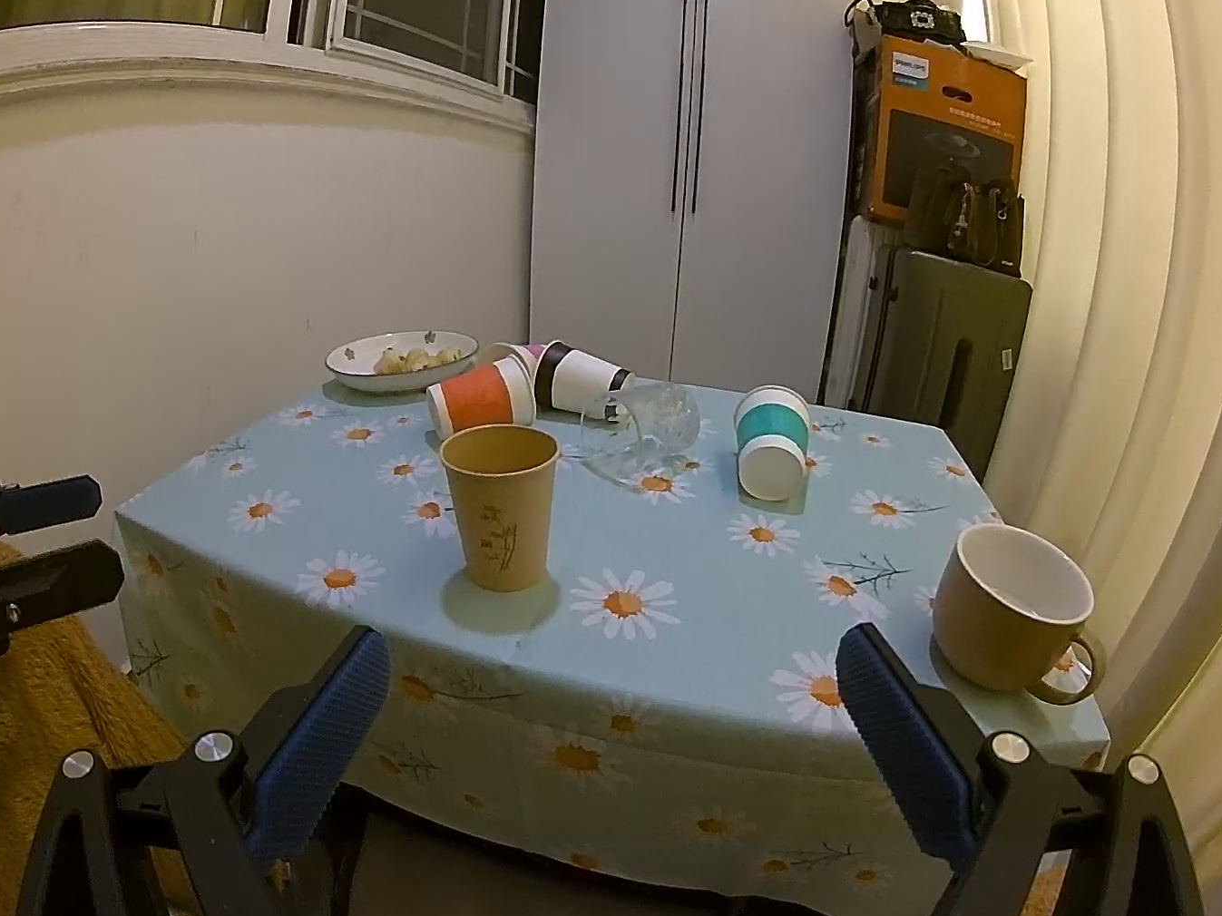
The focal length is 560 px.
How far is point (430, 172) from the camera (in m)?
1.17
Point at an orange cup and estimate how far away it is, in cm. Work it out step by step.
Location: (492, 394)
Opposite edges: (428, 405), (533, 388)
Size in pixels = sqrt((533 - 428)^2 + (405 - 388)^2) = 106 px
True size: about 10.0 cm
Distance from the camera = focal length * true size / size in pixels = 560 * 10.0 / 106 = 52.8 cm
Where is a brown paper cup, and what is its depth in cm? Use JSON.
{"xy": [523, 492], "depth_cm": 30.3}
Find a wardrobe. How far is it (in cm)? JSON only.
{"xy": [694, 100], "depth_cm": 142.3}
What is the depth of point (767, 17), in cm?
122.7
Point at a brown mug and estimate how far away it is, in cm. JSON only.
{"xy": [1036, 587], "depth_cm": 28.5}
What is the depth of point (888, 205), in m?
1.20
